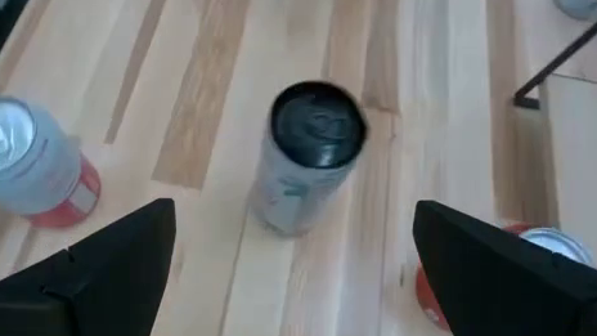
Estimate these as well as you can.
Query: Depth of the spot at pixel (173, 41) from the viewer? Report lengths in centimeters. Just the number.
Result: 41.6
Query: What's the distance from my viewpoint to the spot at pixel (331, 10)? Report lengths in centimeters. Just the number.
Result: 45.7
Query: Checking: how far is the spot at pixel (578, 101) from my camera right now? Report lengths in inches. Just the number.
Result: 15.6
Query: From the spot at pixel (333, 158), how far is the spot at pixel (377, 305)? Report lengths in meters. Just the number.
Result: 0.179
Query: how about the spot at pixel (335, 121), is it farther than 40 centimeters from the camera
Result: no
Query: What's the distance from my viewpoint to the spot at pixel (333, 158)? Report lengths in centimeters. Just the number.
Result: 22.4
